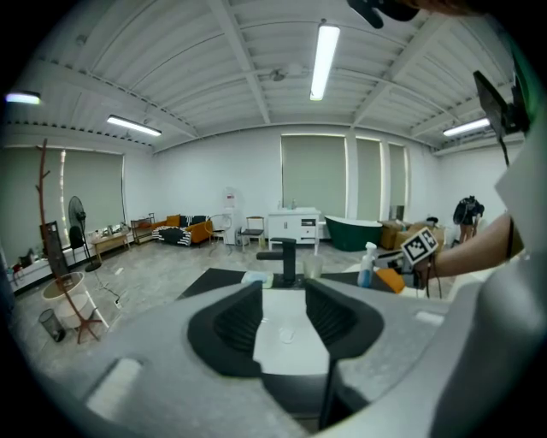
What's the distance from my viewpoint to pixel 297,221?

2.41 metres.

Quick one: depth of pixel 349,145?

Its depth is about 2.58 metres.

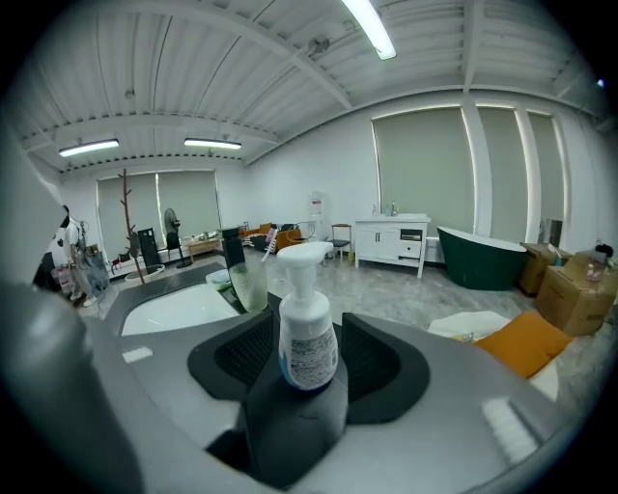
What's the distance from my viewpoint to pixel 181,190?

3.13 metres.

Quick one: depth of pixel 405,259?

Its depth is about 1.74 metres.

